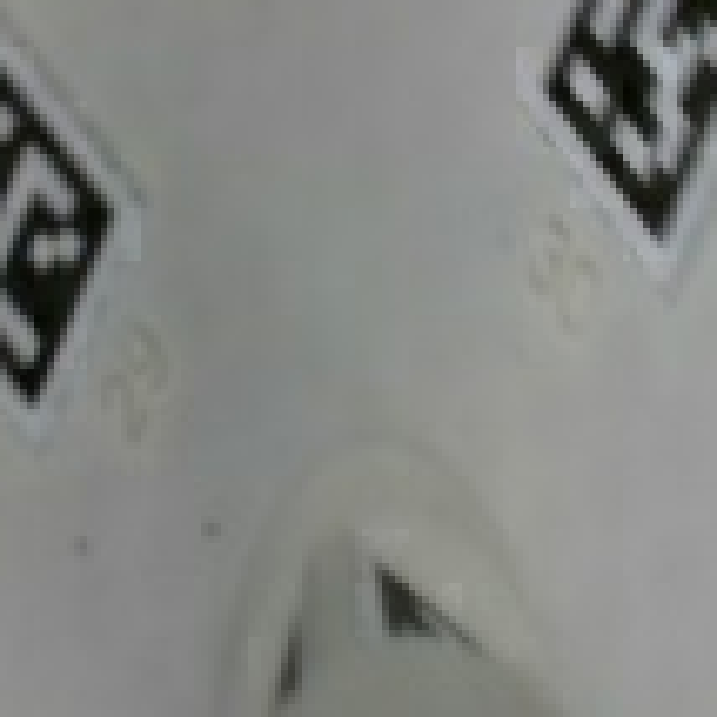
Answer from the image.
Query: Please report the distance between the lens and the spot at (331, 83). (Unit: cm) Answer in JSON.
Result: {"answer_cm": 14.3}
Query: Say whether the spot at (257, 251) is located less than 10cm from the camera that shot this. Answer in JSON.
Result: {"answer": false}
Query: Estimate the distance between the camera and the spot at (83, 217). (Unit: cm) Answer in JSON.
Result: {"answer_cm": 14.3}
Query: dist the spot at (257, 251) to the spot at (586, 117)? (Unit: cm) Answer in JSON.
Result: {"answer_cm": 4.6}
Query: What's the length of the vector from the spot at (83, 217) to the spot at (331, 83)? (Unit: cm) Answer in JSON.
Result: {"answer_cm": 3.5}
